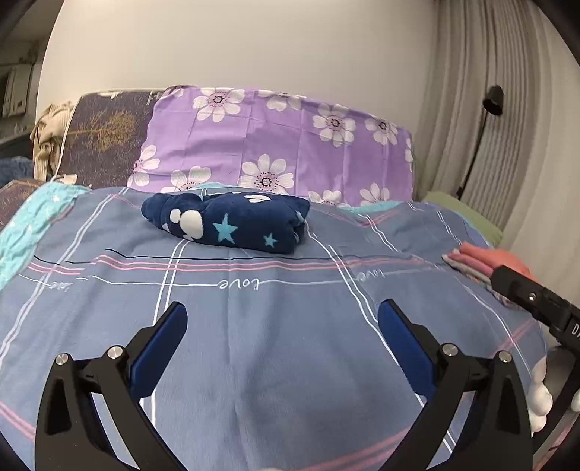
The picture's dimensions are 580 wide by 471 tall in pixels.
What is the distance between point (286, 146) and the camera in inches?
38.84

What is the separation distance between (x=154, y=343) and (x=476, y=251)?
2.308ft

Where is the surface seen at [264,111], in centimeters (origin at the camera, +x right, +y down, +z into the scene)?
(-11.4, -57.0, 94.8)

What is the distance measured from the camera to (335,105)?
1043mm

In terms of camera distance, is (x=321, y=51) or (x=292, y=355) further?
(x=321, y=51)

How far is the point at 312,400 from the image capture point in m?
0.197

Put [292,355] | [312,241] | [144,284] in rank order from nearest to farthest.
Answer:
[292,355] → [144,284] → [312,241]

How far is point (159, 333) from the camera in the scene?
0.249 ft

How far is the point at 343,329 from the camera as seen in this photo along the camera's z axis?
29.6 centimetres

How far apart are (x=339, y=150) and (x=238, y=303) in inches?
37.99

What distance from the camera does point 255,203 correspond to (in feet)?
1.435

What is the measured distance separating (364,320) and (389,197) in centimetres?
97.5

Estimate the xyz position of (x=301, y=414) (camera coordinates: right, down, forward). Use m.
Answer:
(0.013, 0.180, 0.179)

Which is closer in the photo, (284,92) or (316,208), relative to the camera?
(316,208)

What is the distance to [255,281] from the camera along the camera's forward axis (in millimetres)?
354

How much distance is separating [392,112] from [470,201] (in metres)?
0.724

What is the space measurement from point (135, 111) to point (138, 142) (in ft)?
0.603

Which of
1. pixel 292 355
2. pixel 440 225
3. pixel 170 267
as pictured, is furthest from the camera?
pixel 440 225

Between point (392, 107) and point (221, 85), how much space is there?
1.020 metres

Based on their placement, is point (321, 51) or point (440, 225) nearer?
point (440, 225)

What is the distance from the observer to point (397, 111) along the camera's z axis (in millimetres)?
1211

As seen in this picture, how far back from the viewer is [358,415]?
18.2 centimetres

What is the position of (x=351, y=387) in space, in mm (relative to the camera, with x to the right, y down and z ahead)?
(71, 173, 215)
